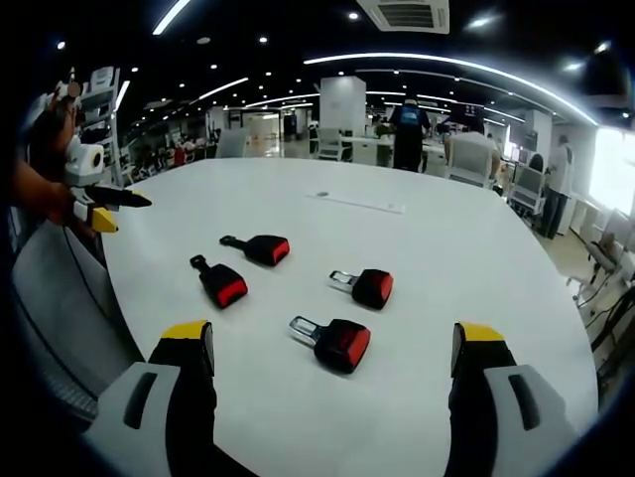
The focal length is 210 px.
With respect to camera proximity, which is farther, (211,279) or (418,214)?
(418,214)

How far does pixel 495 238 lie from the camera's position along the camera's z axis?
416mm

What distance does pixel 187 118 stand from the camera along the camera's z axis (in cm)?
513.4

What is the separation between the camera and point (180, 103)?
4.942m

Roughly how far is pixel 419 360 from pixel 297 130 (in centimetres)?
682.0

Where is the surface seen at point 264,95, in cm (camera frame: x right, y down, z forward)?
(-205.2, -474.1, 589.4)

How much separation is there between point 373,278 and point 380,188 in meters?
0.527

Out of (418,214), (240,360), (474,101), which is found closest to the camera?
(240,360)

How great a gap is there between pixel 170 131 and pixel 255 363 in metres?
7.616

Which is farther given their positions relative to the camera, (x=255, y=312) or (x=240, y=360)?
(x=255, y=312)

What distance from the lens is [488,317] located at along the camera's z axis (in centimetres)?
22.2

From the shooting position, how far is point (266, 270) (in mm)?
341

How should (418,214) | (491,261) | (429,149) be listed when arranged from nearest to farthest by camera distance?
(491,261) → (418,214) → (429,149)

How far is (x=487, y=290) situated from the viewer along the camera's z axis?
268 mm

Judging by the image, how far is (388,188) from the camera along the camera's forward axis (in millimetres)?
742

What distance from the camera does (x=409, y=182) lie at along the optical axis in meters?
0.832

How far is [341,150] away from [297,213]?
3.247m

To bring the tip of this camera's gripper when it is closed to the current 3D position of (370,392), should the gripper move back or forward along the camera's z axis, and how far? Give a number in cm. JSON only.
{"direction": "forward", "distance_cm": 3.9}

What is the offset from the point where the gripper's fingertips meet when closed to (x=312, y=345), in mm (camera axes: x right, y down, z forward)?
(-18, 68, 94)

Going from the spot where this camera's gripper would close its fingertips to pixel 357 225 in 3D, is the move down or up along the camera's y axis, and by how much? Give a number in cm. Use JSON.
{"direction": "up", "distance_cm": 8.2}

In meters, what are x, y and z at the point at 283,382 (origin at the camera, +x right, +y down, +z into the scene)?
(-0.042, 0.154, 0.175)

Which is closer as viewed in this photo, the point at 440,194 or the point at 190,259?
the point at 190,259

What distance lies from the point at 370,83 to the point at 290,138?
10.627ft

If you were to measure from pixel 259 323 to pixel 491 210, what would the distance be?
31.56 inches

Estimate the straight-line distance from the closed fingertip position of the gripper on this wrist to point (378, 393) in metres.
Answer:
0.117

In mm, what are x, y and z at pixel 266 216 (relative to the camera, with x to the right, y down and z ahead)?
(-151, -46, 535)

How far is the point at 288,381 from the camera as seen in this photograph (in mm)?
177
